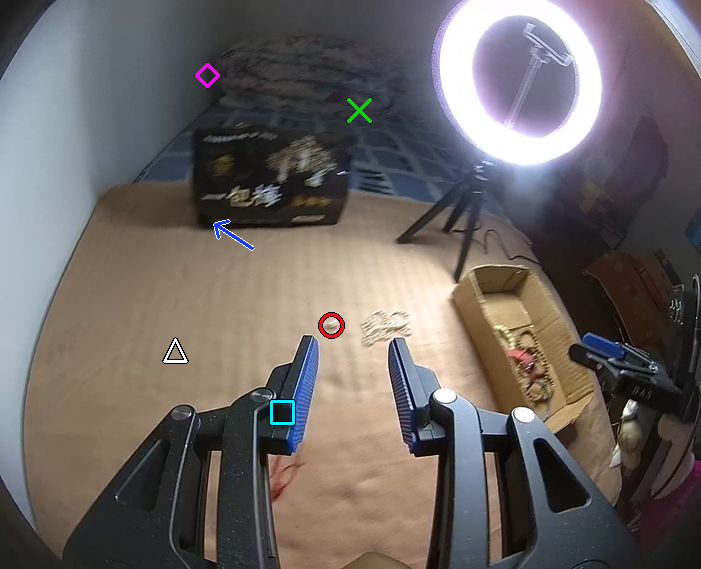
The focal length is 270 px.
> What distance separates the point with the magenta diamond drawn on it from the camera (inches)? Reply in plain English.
I'd say 26.2 inches.
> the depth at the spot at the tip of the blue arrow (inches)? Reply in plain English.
15.0 inches from the camera.
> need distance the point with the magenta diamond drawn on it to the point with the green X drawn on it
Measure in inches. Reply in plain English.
roughly 24.1 inches
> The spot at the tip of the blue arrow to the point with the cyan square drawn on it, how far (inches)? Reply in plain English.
It comes to 15.1 inches.
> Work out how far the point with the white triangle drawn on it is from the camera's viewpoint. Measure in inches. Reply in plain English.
It's roughly 9.7 inches from the lens.
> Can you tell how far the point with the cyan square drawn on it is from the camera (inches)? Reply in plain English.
Approximately 2.8 inches.
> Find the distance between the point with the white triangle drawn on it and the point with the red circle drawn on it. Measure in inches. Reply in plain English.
That's roughly 7.5 inches.
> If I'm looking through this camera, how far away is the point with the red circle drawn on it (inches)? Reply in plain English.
Its depth is about 12.7 inches.
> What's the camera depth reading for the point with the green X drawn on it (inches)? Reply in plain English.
The point with the green X drawn on it sits about 36.0 inches away.
